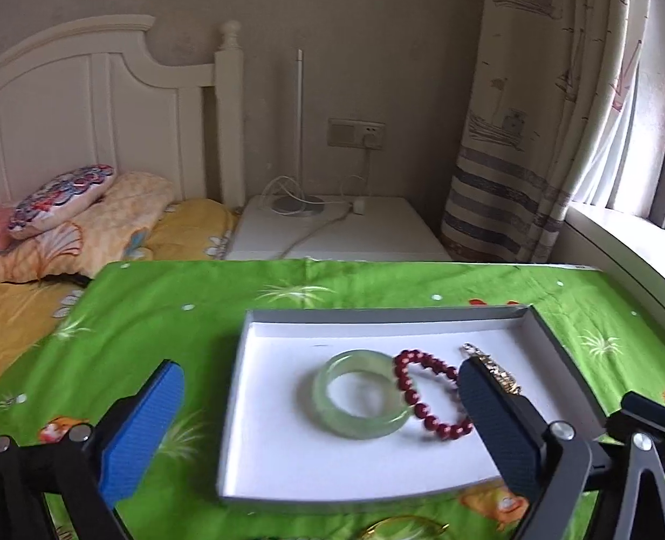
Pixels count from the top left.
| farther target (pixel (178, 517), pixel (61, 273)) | Pixel (61, 273). |
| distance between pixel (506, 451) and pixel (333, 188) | 1034 mm. |
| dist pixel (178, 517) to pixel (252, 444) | 75 mm. |
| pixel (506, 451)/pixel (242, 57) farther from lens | Pixel (242, 57). |
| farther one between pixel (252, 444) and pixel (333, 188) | Pixel (333, 188). |
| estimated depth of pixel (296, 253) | 730 mm. |
